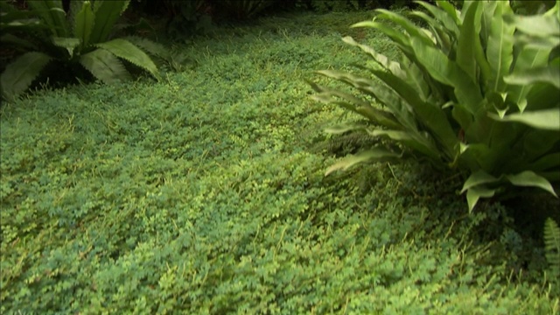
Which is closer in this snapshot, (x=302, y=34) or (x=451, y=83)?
(x=451, y=83)

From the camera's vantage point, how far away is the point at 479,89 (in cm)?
212

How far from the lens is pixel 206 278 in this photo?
6.20 feet

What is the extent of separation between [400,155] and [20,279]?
165 centimetres

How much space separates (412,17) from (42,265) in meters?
4.12

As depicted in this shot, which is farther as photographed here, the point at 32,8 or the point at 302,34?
the point at 302,34

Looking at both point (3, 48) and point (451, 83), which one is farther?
point (3, 48)

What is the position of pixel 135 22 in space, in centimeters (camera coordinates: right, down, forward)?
(-135, -126, 477)

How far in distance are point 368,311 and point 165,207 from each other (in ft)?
3.52

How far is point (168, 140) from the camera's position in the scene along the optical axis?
2.87m

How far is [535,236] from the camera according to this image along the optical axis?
6.94 feet

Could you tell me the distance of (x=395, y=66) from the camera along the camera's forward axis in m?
2.52

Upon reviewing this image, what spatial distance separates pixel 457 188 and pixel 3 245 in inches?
77.0

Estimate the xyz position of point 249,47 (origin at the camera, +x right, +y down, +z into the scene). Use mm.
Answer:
(-250, -909, 4223)

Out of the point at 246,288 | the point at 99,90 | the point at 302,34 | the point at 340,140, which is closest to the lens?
the point at 246,288

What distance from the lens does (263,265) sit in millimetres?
1926

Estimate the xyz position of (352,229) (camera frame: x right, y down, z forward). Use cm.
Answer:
(30, 30, 212)

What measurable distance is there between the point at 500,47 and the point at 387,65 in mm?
581

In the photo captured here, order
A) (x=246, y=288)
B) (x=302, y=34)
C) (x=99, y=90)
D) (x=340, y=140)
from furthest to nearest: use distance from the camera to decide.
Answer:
(x=302, y=34) → (x=99, y=90) → (x=340, y=140) → (x=246, y=288)

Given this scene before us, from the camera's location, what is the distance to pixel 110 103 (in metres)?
3.24

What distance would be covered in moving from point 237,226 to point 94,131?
4.04ft

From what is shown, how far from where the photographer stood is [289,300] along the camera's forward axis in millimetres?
1762

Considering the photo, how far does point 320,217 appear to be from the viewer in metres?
2.23
